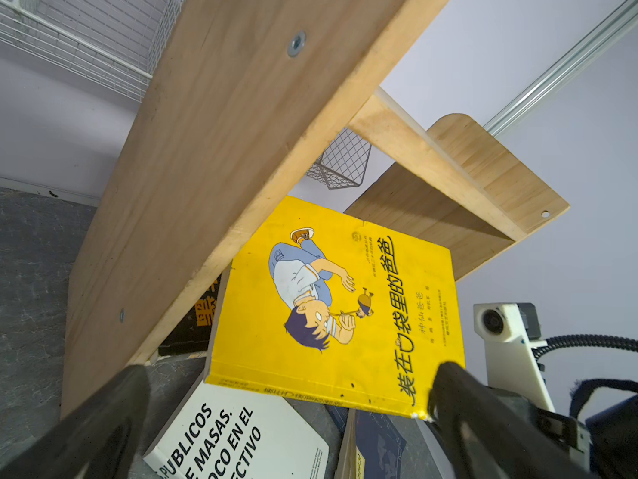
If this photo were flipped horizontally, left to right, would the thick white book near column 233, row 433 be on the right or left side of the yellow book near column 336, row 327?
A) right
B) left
A
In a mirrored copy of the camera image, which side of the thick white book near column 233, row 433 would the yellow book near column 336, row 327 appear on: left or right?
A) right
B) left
B
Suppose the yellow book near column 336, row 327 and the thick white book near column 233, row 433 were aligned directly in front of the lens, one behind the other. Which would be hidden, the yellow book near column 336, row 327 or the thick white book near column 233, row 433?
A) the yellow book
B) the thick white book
B
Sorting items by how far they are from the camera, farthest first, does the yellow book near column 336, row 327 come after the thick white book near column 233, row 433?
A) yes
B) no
A
